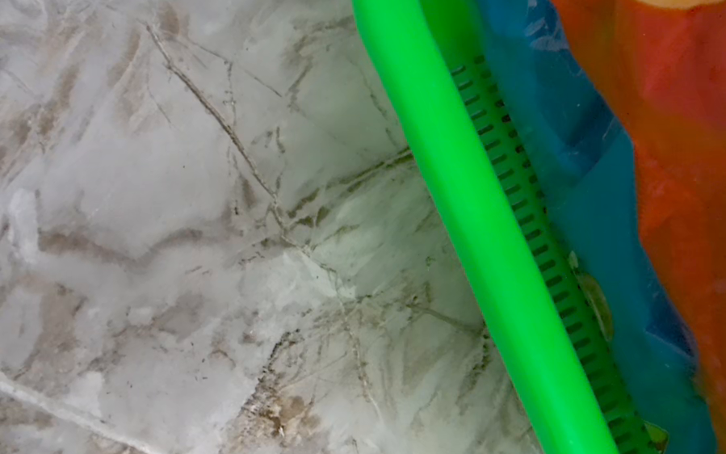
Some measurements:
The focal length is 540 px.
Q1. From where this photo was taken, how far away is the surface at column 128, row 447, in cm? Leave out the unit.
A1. 19.9

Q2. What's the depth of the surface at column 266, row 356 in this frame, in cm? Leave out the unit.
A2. 21.6

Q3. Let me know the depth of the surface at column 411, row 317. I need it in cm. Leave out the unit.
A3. 22.9

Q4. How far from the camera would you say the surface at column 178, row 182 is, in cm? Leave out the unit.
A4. 22.6

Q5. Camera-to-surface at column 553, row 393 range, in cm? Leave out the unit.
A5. 13.3

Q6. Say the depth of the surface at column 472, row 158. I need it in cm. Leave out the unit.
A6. 14.5

